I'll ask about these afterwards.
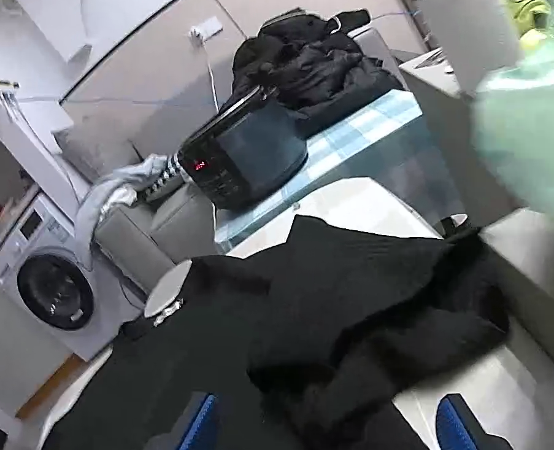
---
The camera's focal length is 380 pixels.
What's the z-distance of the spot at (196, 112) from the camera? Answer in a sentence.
The spot at (196, 112) appears at a camera distance of 2.30 m.

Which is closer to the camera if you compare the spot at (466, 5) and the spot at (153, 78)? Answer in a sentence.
Looking at the spot at (466, 5) and the spot at (153, 78), what sits nearer the lens is the spot at (466, 5).

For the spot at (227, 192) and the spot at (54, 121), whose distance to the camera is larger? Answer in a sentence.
When the spot at (227, 192) and the spot at (54, 121) are compared by camera distance, the farther is the spot at (54, 121).

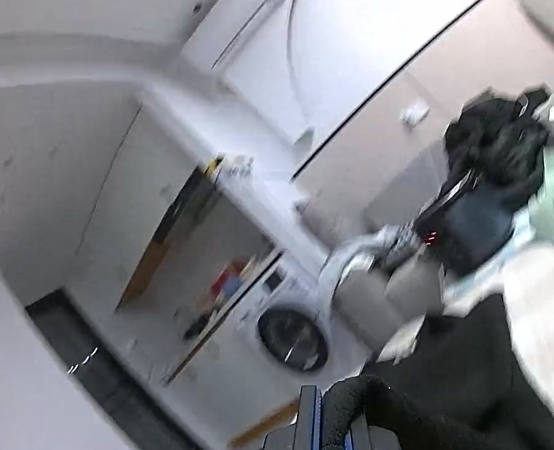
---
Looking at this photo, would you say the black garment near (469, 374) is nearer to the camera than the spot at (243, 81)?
Yes.

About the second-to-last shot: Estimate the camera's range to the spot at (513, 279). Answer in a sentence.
Measured from the camera, the spot at (513, 279) is 0.18 m away.

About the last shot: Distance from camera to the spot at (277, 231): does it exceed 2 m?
Yes.

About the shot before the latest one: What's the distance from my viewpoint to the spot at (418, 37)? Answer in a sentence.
Measured from the camera, the spot at (418, 37) is 2.23 m away.

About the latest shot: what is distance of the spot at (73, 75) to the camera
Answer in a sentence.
Along the camera's viewing axis, the spot at (73, 75) is 2.08 m out.

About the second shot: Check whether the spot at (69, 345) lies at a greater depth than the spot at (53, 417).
Yes.

